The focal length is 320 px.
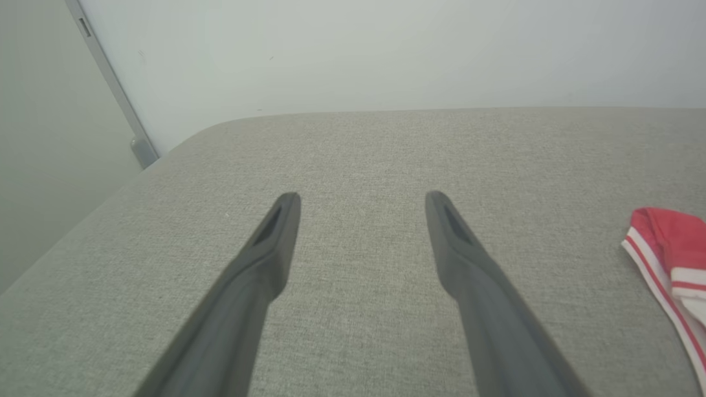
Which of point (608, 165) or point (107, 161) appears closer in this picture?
point (608, 165)

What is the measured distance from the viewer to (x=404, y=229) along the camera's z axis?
0.250 meters

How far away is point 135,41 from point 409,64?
61.6 cm

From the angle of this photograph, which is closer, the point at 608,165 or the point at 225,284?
the point at 225,284

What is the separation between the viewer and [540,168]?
0.282m

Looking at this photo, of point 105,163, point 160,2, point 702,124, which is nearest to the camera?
point 702,124

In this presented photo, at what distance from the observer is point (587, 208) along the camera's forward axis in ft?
0.767

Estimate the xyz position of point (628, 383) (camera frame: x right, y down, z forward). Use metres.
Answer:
(0.141, 0.096, 0.150)

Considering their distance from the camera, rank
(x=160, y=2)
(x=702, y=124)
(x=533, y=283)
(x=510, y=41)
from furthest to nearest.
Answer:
1. (x=160, y=2)
2. (x=510, y=41)
3. (x=702, y=124)
4. (x=533, y=283)

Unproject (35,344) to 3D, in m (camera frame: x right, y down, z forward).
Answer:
(-0.224, 0.104, 0.229)

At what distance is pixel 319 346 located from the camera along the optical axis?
194mm

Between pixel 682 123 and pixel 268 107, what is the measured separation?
28.20 inches

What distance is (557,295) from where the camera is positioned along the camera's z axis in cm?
18.9

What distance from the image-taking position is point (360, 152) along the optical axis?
35.6 cm

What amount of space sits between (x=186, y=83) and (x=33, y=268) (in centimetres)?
56.2

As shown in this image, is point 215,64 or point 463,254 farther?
point 215,64

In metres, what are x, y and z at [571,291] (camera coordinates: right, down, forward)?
(0.136, 0.058, 0.188)

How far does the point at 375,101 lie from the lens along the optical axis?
0.654 metres

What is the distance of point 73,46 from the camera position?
671mm

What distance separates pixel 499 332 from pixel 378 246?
0.590 ft

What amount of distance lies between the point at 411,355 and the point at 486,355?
0.132 metres

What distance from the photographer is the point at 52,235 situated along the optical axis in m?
0.689

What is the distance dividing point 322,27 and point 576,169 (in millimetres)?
511
